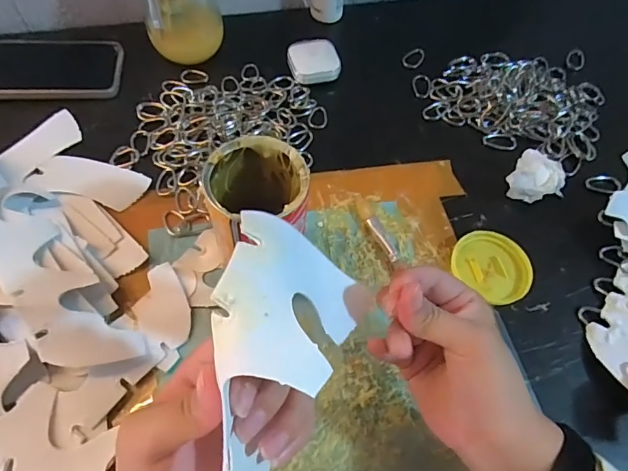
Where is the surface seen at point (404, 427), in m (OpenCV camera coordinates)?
(0.064, 0.136, 0.318)

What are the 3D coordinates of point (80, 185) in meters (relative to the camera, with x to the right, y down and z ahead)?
(-0.205, -0.044, 0.395)

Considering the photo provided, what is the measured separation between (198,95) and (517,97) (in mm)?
323

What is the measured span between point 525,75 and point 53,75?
0.529 meters

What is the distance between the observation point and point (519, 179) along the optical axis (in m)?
0.408

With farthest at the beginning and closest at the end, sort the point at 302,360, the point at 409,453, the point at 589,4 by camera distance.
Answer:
the point at 589,4, the point at 409,453, the point at 302,360

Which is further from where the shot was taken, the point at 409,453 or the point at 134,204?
the point at 134,204

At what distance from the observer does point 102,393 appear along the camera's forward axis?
30.9 cm

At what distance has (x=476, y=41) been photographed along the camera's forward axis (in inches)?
21.68

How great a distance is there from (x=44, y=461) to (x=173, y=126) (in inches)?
11.49

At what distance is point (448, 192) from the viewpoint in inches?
16.61

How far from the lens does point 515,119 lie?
45.8 cm

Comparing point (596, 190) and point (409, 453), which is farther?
point (596, 190)

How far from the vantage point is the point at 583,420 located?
1.074 ft

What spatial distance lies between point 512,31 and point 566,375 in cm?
42.7

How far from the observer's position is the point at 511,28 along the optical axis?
563 millimetres

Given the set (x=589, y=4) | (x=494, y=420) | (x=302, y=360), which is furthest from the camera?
(x=589, y=4)

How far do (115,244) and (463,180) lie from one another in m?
0.318

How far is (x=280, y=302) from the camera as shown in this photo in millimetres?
186

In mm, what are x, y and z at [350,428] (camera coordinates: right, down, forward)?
(26, 136, 316)

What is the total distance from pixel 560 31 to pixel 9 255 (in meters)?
0.628

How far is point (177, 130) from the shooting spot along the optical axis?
1.414 feet

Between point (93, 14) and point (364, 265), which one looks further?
point (93, 14)
